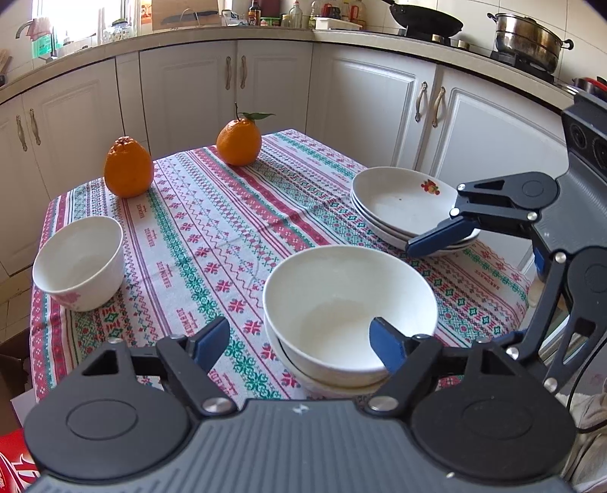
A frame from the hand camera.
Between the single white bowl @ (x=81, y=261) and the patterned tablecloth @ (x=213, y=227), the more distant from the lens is the patterned tablecloth.
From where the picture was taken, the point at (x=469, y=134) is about 0.689 m away.
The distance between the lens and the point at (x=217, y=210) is 0.360 m.
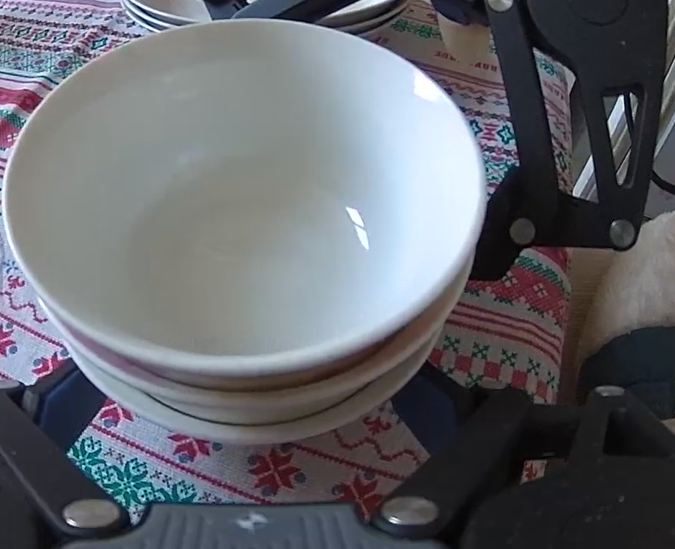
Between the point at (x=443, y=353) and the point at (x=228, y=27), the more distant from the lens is the point at (x=443, y=353).
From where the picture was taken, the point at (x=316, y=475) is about 0.164 m away.
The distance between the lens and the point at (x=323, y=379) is 0.097 m.
